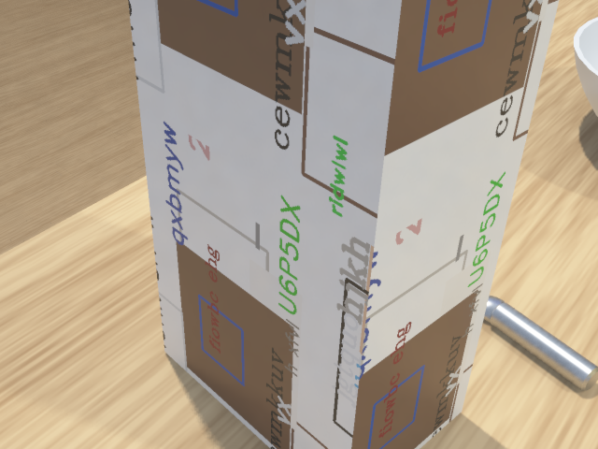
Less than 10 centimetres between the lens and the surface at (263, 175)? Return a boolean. false
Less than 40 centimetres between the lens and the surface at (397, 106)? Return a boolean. true
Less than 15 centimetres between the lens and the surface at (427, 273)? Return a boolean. false
